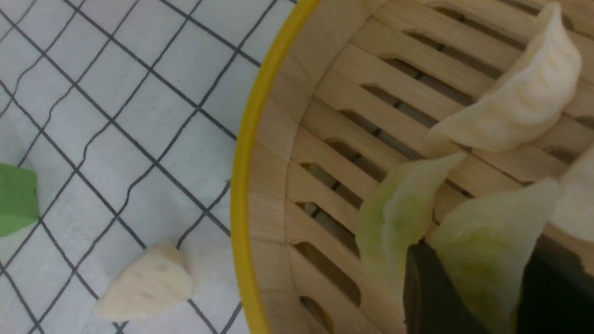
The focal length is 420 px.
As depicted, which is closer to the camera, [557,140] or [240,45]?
[557,140]

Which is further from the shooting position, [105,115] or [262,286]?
[105,115]

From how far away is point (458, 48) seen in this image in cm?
16.5

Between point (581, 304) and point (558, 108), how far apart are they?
2.99 inches

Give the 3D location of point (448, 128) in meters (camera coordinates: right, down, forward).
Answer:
(0.051, -0.017, 0.151)

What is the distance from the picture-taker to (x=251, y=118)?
144 millimetres

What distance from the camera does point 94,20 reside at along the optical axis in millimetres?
295

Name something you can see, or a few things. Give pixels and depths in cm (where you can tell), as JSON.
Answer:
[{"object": "white dumpling", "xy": [515, 107], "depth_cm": 13.5}, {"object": "resting green dumpling", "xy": [395, 218], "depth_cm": 14.1}, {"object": "pale green dumpling", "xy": [487, 241]}]

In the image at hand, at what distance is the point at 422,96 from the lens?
0.163m

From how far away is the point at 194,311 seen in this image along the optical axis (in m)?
0.209

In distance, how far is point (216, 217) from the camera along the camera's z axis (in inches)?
8.56

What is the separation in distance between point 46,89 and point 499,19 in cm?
28.8

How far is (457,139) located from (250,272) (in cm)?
8.6

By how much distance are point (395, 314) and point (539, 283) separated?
0.207 feet

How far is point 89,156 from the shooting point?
26.3 cm

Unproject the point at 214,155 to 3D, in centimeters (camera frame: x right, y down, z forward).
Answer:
(-4.9, -1.0, 22.8)

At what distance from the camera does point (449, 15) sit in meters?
0.172

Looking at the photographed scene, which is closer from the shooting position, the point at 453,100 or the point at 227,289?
the point at 453,100
